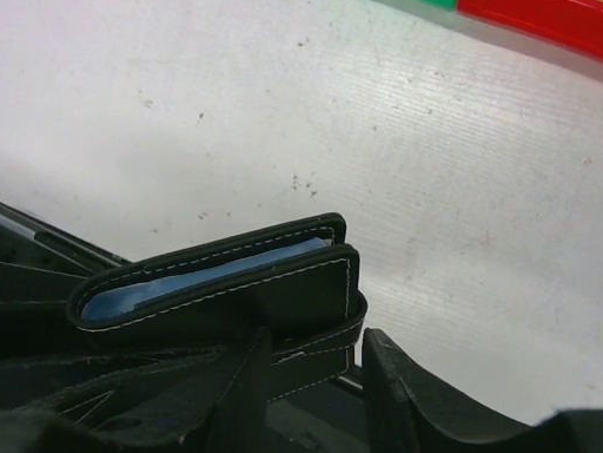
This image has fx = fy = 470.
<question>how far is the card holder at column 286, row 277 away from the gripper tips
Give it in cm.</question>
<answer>~3.5 cm</answer>
